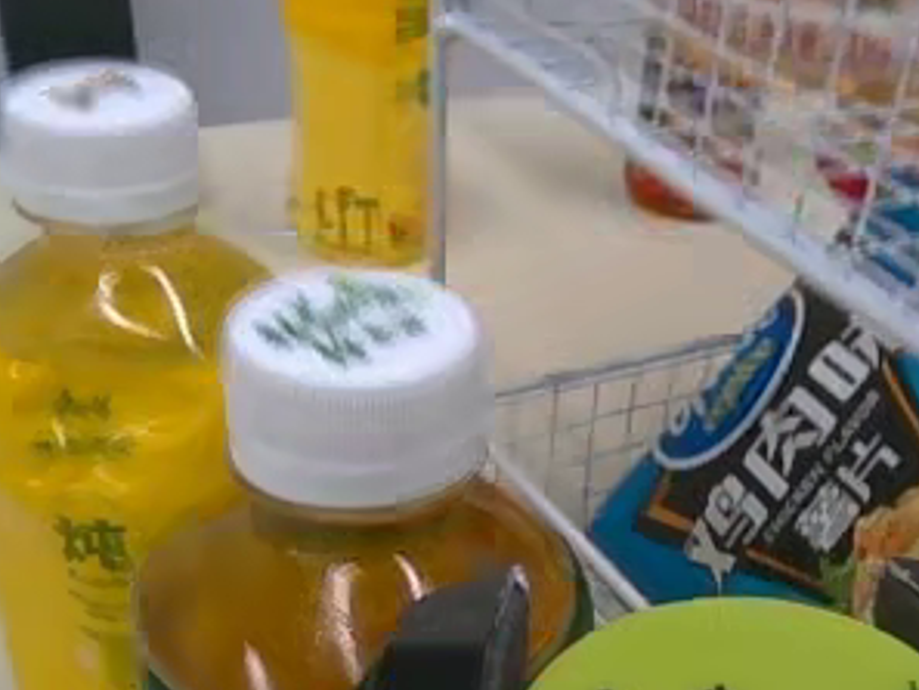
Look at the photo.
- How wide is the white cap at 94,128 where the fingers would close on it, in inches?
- To grasp the white cap at 94,128, the gripper must open about 1.1 inches.
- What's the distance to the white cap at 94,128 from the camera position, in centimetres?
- The estimated depth of the white cap at 94,128 from the camera is 18.6 centimetres.
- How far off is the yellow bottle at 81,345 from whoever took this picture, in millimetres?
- The distance between the lens and the yellow bottle at 81,345 is 201 millimetres.
